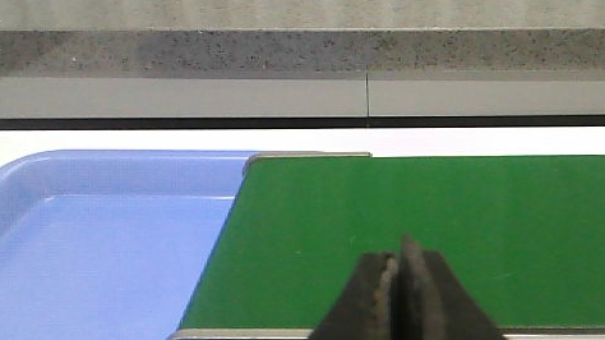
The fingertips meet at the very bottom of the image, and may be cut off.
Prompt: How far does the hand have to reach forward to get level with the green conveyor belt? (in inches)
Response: The forward distance from the fingertips along the gripper's axis to the green conveyor belt is 6.9 inches.

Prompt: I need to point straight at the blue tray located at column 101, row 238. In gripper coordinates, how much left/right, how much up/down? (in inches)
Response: In gripper coordinates, pointing the fingers straight at the blue tray located at column 101, row 238 calls for a shift of 7.6 inches left and 5.2 inches down.

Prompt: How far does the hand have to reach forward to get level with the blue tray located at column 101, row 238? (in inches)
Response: The forward distance from the fingertips along the gripper's axis to the blue tray is 11.2 inches.

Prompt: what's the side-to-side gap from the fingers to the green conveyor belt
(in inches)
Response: The side offset from the fingertips to the green conveyor belt works out to 3.2 inches right.

